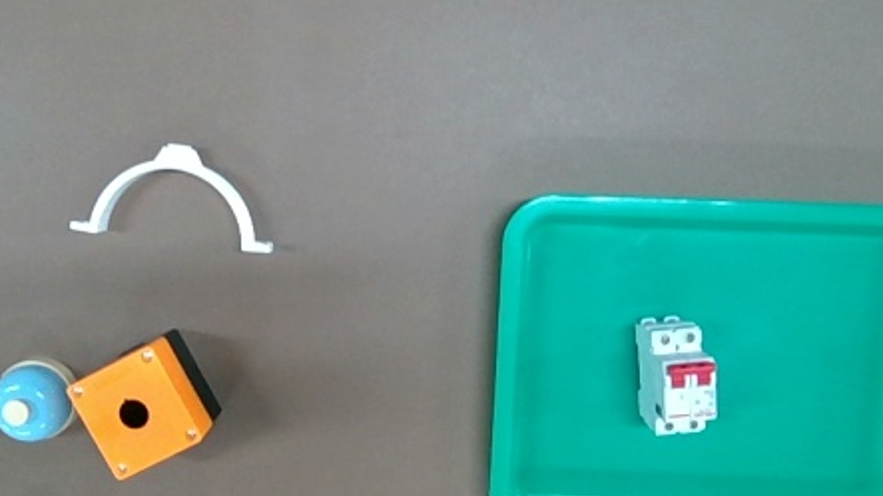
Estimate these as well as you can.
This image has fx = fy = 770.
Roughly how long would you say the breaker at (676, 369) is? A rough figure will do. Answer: 8 cm.
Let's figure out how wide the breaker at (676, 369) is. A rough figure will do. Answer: 5 cm.
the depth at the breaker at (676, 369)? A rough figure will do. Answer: 52 cm.
